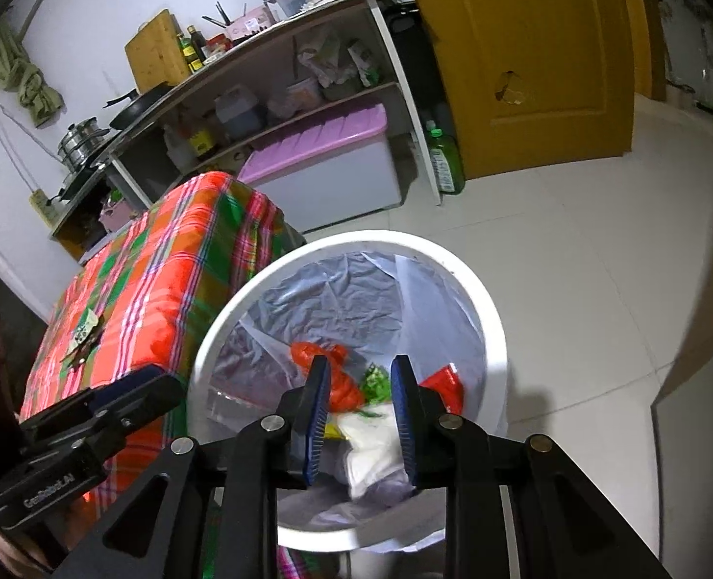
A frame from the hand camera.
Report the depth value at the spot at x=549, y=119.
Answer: 76.7 cm.
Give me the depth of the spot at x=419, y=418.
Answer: 8.2 cm.
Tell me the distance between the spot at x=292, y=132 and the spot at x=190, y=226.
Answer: 88.0 cm.
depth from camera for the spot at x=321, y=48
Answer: 72.3 cm.
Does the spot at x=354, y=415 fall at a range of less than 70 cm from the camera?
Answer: Yes.
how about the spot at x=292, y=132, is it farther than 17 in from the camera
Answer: Yes.
